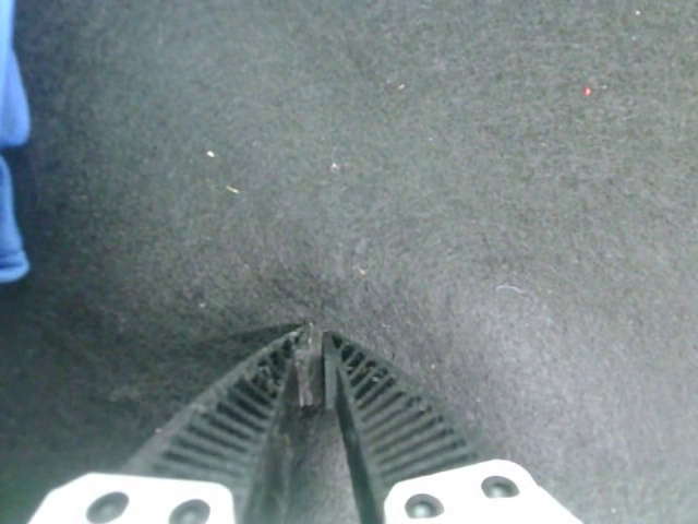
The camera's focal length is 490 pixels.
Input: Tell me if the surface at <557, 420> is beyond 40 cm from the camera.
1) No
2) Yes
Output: 1
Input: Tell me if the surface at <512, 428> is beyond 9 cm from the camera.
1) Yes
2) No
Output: 1
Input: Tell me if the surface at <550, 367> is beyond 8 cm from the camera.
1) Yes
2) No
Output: 1
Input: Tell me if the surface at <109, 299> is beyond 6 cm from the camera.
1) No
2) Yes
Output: 2
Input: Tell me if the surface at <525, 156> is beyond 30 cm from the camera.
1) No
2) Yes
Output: 1
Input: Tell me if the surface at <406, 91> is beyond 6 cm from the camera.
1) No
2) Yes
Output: 2
